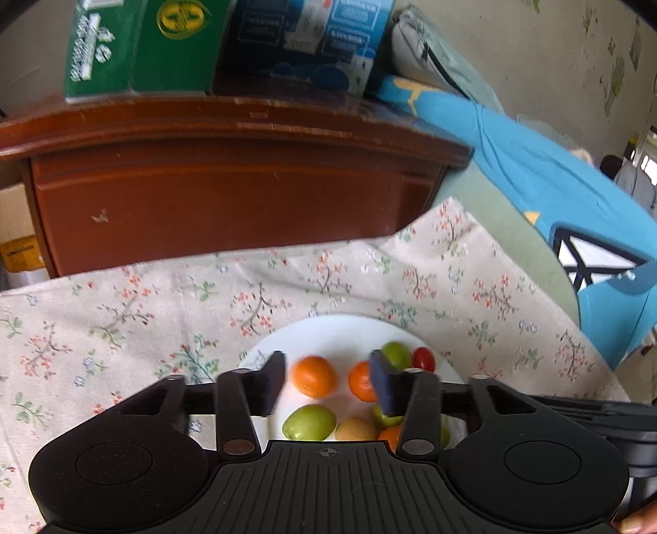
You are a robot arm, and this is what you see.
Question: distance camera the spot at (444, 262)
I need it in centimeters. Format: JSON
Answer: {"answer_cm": 37.4}

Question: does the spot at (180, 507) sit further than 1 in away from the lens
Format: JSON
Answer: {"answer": true}

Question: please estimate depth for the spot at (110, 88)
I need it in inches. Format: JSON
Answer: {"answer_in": 5.3}

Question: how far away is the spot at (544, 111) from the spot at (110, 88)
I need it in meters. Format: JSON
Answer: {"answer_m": 1.333}

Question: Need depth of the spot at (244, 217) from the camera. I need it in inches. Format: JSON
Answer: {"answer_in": 11.0}

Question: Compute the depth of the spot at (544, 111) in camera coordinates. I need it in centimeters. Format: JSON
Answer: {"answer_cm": 84.1}

